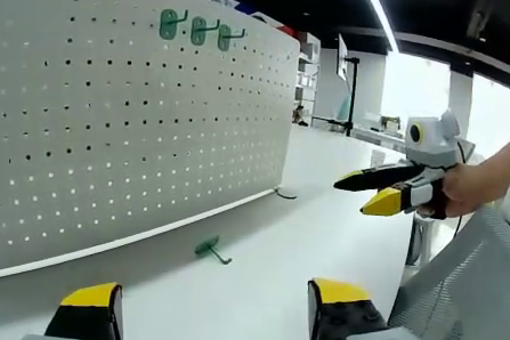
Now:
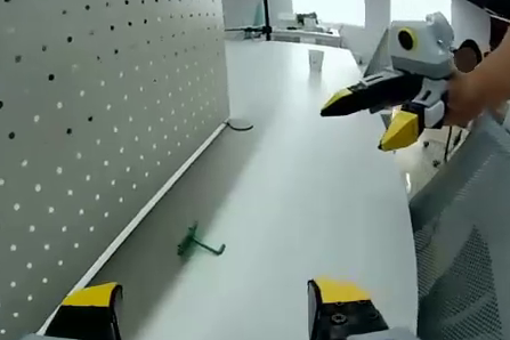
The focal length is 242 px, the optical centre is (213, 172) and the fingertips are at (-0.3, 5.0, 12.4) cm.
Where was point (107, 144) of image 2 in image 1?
[166, 162]
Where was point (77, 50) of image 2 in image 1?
[179, 93]
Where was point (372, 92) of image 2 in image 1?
[380, 176]
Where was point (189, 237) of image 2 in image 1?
[209, 245]
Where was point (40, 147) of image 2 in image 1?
[119, 142]
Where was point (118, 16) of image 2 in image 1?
[212, 80]
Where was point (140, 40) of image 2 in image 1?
[224, 101]
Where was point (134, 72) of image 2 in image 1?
[212, 121]
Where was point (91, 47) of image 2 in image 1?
[189, 94]
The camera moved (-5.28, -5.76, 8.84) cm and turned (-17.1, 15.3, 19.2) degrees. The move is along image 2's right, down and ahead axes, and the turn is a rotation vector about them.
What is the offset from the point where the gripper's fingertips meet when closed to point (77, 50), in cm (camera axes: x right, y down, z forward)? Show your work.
Same point in image 1: (179, 93)
Lens distortion: too large to triangulate
Estimated depth ≈ 16.6 cm
Right of the camera ≈ -11.8 cm
Down from the camera ≈ -10.6 cm
From the fingertips = (right, down, depth) − fingertips = (-11.8, -10.6, 16.6) − (-0.3, 5.0, 12.4) = (-11.5, -15.6, 4.2) cm
Would closing now pinch that exact spot? no
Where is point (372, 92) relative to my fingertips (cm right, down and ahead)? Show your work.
Same point in image 1: (380, 176)
Lens distortion: large, but it mostly cancels out here
Without the rotation = (380, 176) rotated by (17.1, -15.3, -19.2) degrees = (287, 65)
Shift in x = 287 − 372 = -85 px
Pixels from centre = 287 − 213 = 74 px
Depth = (focal length × move right − pixels from centre × move ahead) / shift = (242 × (-5.28) − 74 × 8.84) / (-85) = (-1277.76 − 654.16) / (-85) = -1931.92 / (-85) = 22.7 cm
Right of the camera ≈ 18.7 cm
Down from the camera ≈ -9.3 cm
From the fingertips = (right, down, depth) − fingertips = (18.7, -9.3, 22.7) − (-0.3, 5.0, 12.4) = (19.0, -14.3, 10.3) cm
Would closing now pinch that exact spot? no
